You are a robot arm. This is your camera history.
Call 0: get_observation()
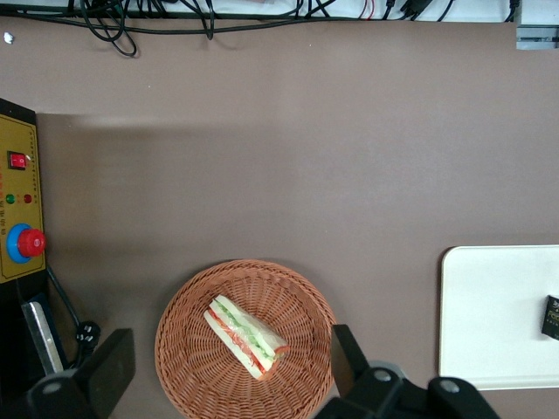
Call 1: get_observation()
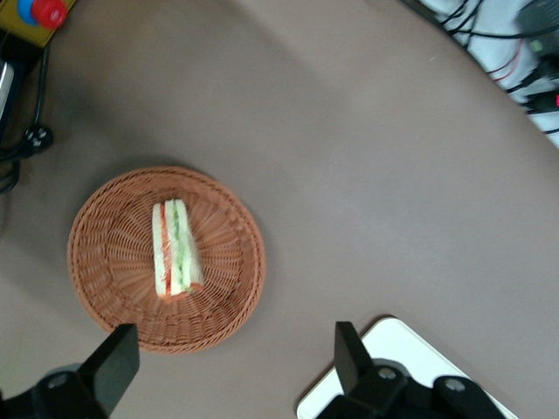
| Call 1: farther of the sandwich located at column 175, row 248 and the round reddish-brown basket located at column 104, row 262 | The round reddish-brown basket. |
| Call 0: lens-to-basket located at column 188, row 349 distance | 56.8 centimeters. |
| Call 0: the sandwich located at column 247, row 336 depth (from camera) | 49.1 centimeters. |
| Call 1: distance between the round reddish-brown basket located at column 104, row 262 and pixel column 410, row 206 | 50.6 centimeters. |
